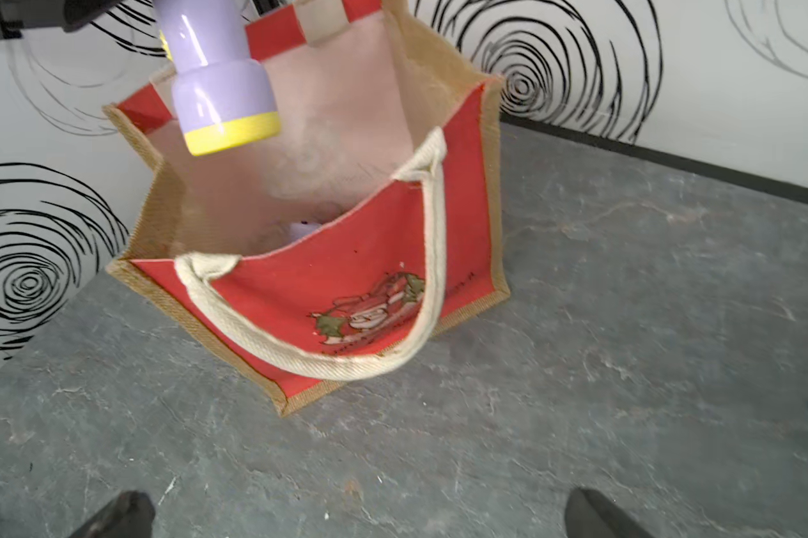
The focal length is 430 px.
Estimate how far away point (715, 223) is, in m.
0.405
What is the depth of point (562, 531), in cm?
31.5
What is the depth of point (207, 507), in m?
0.395
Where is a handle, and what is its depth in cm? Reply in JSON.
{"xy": [201, 268], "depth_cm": 22.6}
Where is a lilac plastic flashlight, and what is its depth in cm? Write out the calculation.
Pixel: (222, 87)
Endpoints: (167, 52), (243, 28)
Size in pixels = sqrt((243 - 167)^2 + (52 - 28)^2) = 80 px
Physical size: about 3.5 cm
Distance from the camera = focal length * physical size / size in pixels = 430 * 3.5 / 80 = 18.8 cm
